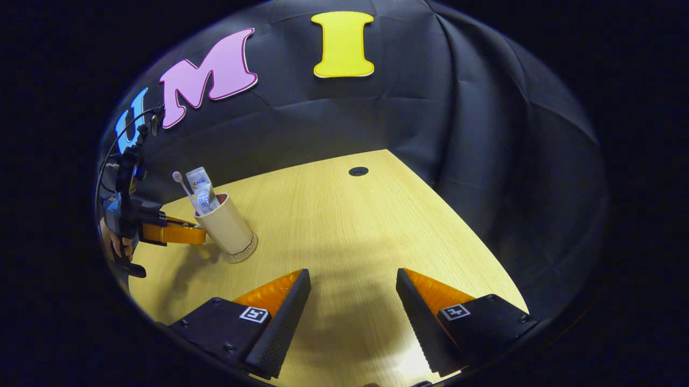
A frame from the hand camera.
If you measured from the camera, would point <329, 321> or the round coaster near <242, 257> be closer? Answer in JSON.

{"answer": "point <329, 321>"}

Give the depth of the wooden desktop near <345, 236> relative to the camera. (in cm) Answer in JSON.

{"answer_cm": 28.4}

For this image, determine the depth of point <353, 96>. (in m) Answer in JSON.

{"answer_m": 0.411}

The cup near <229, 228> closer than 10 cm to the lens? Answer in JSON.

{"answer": false}

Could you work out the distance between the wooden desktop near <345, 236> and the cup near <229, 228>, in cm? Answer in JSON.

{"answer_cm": 20.2}

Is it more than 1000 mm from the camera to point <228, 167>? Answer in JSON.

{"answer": false}

